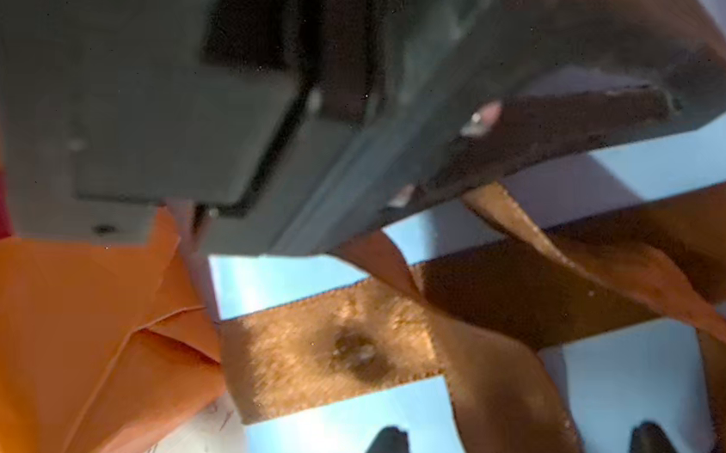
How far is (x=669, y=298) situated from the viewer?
0.09 meters

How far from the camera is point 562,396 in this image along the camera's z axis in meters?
0.11

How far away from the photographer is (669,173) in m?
0.10

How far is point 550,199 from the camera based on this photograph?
0.11m

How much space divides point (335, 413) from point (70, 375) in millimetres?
87

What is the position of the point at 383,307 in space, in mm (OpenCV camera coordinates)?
(5, 15, 123)

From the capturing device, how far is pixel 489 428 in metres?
0.11

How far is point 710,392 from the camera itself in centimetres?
9.8

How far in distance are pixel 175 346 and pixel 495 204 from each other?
0.456ft

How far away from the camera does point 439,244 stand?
0.386 ft

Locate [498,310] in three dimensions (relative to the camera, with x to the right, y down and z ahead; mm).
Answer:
(27, 15, 114)

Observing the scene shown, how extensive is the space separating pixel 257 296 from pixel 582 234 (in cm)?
6.8

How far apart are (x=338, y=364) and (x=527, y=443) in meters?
0.04

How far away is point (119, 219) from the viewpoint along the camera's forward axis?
7.7 cm

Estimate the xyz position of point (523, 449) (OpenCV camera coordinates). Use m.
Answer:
(0.030, 0.038, 0.110)

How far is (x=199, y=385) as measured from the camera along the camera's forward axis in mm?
218
